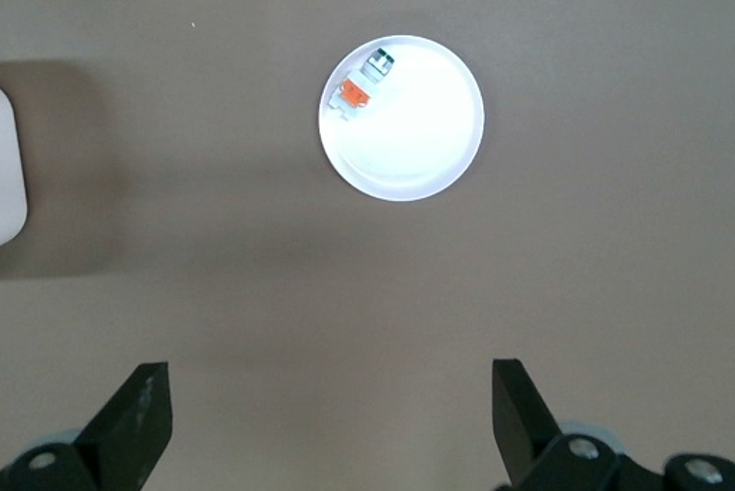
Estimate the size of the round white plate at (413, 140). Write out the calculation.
Physical size ≈ 18.3 cm
Opposite edges: (401, 36), (401, 200)
Apparent size = 200 - 36 = 164 px
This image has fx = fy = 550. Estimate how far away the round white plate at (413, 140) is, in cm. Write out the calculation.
Depth = focal length * physical size / apparent size = 550 * 18.3 / 164 = 61.4 cm
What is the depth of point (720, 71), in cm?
61.2
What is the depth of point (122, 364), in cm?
67.7
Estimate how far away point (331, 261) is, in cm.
65.3
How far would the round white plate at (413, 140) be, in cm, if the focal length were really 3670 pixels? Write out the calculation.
Depth = focal length * physical size / apparent size = 3670 * 18.3 / 164 = 409.5 cm
